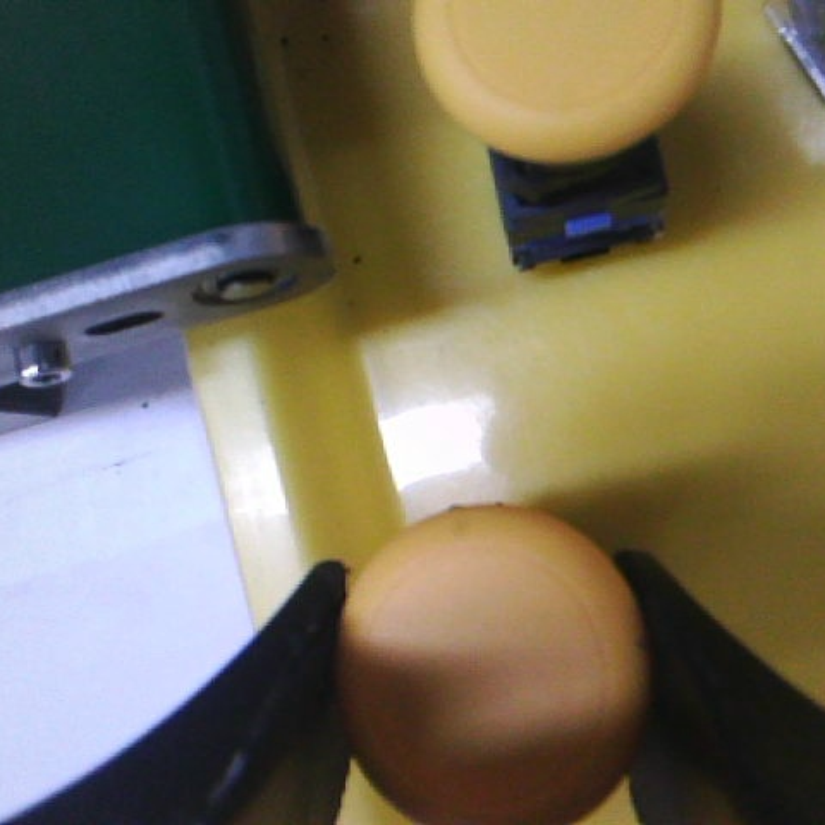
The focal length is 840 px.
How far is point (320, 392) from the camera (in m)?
0.169
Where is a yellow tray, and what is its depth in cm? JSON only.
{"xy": [774, 396], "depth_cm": 17.3}
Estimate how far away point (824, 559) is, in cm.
17.0
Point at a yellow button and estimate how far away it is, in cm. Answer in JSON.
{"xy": [559, 81], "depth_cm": 10.6}
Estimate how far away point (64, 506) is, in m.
0.193
